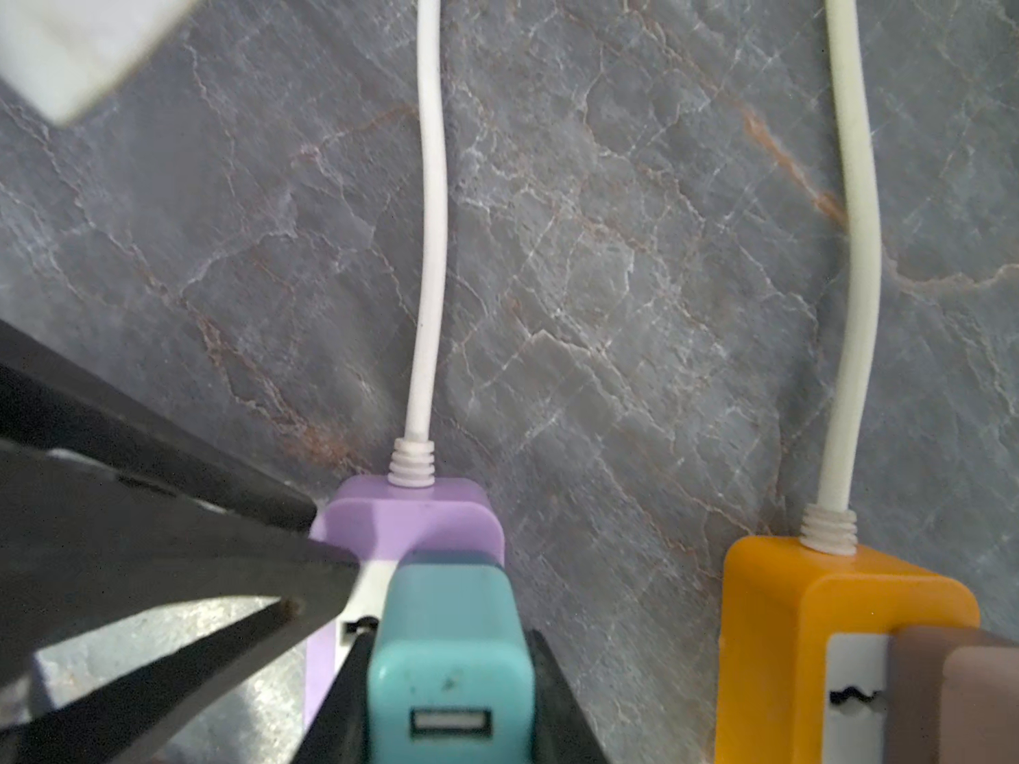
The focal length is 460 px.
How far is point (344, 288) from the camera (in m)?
0.146
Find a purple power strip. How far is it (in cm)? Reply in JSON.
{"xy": [406, 516], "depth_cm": 11.6}
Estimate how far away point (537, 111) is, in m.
0.148
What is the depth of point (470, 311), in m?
0.147
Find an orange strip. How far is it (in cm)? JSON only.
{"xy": [790, 677], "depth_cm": 12.1}
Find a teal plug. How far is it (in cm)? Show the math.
Pixel: (449, 677)
Opposite edges: (367, 687), (535, 687)
Apparent span = 535 - 367 = 168 px
Actual span ~ 2.6 cm
Depth = focal length * actual span / apparent span = 460 * 2.6 / 168 = 7.1 cm
